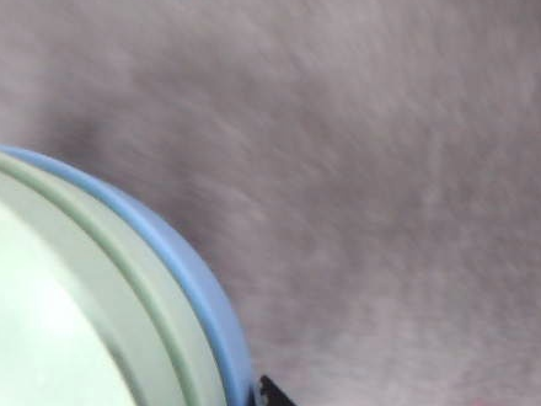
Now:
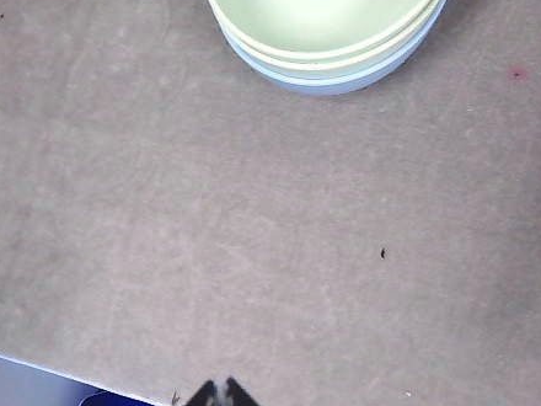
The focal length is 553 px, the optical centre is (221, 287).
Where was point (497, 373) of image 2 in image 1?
out of view
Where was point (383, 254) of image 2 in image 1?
out of view
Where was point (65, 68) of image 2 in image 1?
out of view
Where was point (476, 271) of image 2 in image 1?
out of view
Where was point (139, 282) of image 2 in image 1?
out of view
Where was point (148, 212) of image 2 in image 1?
out of view
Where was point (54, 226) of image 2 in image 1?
out of view
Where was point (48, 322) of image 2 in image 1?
out of view
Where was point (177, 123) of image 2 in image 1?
out of view
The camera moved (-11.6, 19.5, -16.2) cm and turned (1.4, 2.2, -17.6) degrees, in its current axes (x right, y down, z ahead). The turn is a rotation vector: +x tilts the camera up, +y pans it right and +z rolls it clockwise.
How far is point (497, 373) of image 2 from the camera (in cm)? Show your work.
Same point in image 1: out of view, so can't triangulate
Estimated depth ≈ 32.0 cm
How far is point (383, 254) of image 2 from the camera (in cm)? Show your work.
Same point in image 1: out of view, so can't triangulate
Estimated depth ≈ 34.4 cm
